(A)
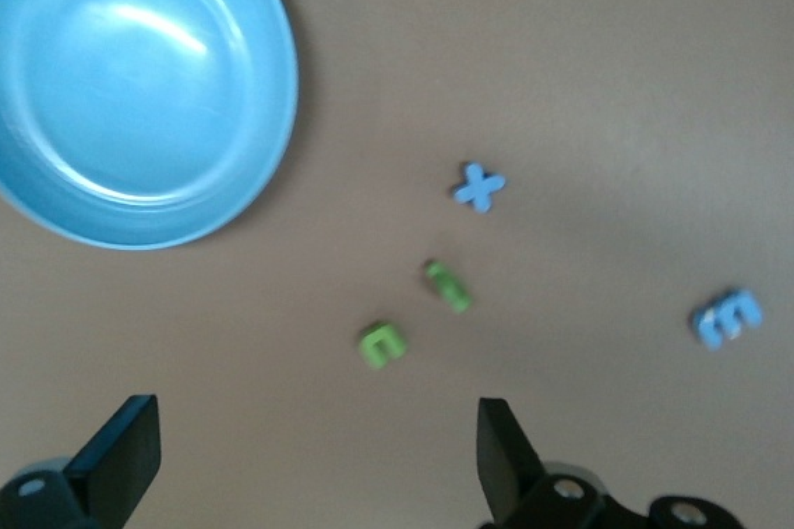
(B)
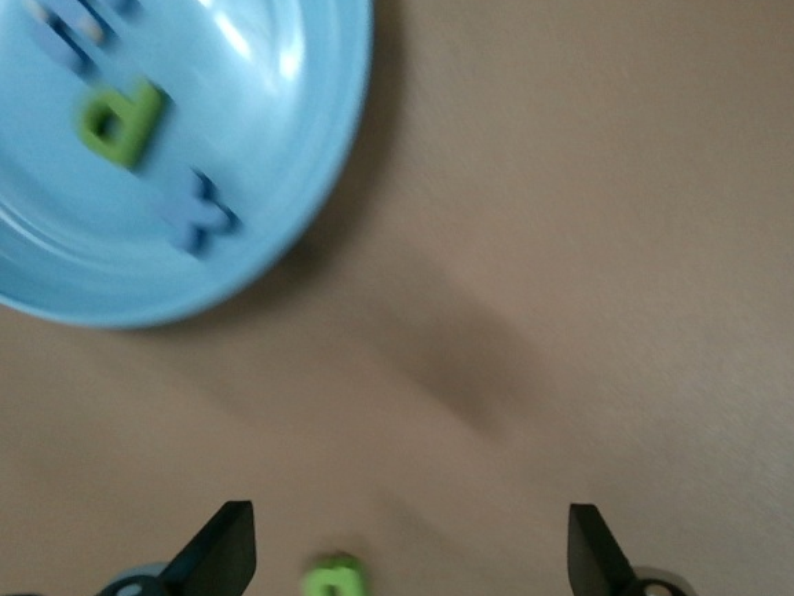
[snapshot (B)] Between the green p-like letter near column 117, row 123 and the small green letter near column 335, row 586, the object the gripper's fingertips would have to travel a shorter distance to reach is the small green letter.
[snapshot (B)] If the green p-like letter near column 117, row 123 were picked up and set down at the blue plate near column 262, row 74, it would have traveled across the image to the right.
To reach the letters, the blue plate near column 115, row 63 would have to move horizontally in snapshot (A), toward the right.
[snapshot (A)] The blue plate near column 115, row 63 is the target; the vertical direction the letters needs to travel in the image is up.
